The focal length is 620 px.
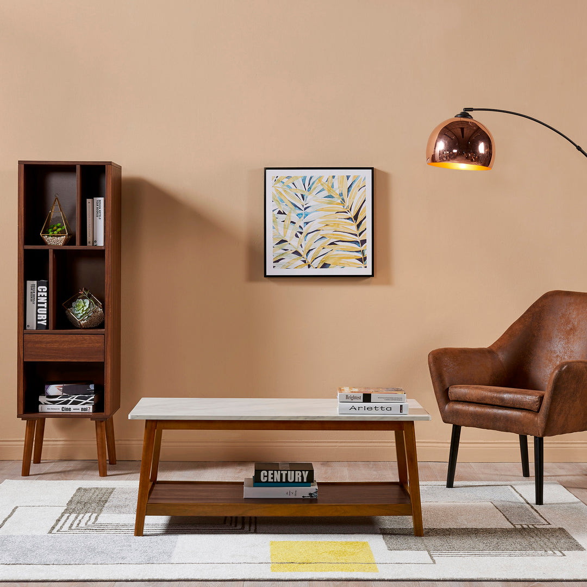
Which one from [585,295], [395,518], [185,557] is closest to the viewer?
[185,557]

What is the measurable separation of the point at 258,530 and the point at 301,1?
2871mm

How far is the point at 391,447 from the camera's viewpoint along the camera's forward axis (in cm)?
361

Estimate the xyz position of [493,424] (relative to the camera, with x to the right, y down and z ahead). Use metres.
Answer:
(0.92, 0.60, 2.86)

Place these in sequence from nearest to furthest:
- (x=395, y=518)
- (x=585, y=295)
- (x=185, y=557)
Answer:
(x=185, y=557)
(x=395, y=518)
(x=585, y=295)

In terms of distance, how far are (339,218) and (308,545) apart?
190 centimetres

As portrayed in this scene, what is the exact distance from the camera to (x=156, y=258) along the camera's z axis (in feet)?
11.8

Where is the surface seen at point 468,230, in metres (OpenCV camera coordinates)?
(1.02, -0.37, 3.62)

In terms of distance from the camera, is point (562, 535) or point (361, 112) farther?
point (361, 112)

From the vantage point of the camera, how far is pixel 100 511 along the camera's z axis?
2.68 m

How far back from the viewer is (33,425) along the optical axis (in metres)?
3.31

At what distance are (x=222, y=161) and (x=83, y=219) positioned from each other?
0.85 meters

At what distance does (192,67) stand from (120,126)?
1.77 ft

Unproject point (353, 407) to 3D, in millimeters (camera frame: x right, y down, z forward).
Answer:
(229, 438, 2387)

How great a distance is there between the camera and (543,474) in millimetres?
2973

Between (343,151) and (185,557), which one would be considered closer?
(185,557)

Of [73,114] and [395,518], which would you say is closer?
[395,518]

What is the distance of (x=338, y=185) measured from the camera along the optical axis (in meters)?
3.59

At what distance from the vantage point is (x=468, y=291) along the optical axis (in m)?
3.62

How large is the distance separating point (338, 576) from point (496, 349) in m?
1.70

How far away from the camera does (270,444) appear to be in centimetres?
361

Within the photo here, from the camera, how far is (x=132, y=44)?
358 centimetres

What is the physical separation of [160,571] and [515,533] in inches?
54.5
